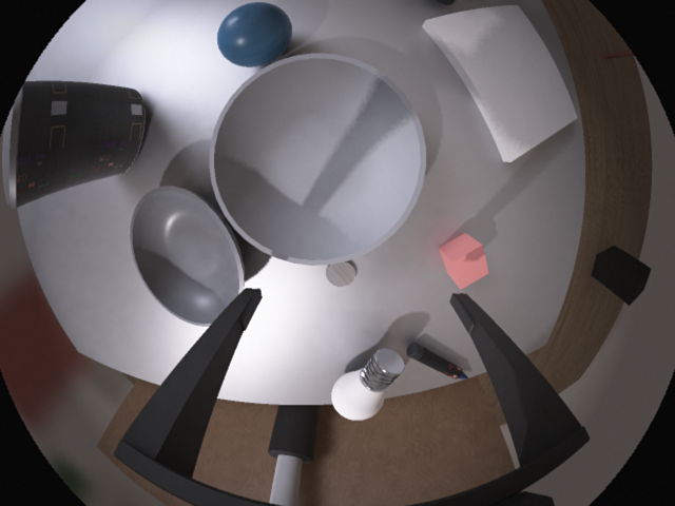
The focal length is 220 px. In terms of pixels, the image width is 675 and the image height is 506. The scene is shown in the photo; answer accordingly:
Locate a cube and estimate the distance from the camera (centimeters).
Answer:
(464, 259), 11.3 centimeters

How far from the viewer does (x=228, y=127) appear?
3.54 inches

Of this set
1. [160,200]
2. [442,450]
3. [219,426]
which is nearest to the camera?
[160,200]

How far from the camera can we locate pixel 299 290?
0.493ft

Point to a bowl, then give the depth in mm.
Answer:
(317,159), 112 mm

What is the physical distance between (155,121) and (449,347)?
0.304 m

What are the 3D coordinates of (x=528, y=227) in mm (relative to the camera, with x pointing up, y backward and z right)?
(20, -124, 146)

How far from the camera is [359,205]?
11.9cm

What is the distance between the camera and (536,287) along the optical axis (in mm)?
145

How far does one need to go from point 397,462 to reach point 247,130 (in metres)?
0.539

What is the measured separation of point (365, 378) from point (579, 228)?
0.242m

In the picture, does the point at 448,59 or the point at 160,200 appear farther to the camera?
the point at 160,200

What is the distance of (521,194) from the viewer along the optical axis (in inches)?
4.54

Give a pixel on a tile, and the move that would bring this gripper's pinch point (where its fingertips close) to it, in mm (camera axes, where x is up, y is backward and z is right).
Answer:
[497,82], offset (125, 23, 86)

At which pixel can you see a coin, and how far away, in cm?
(341, 273), 14.1 cm

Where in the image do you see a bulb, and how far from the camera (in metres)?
[367, 386], 0.144 metres

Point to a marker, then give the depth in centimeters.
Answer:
(435, 361), 16.2 centimeters

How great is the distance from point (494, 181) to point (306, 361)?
0.204 m

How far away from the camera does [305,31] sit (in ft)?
0.271

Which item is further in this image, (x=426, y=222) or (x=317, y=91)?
(x=426, y=222)

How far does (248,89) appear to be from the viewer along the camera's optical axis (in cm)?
8.0

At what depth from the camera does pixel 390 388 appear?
19.7 cm

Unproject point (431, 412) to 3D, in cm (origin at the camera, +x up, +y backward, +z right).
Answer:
(-35.4, -37.1, 20.9)
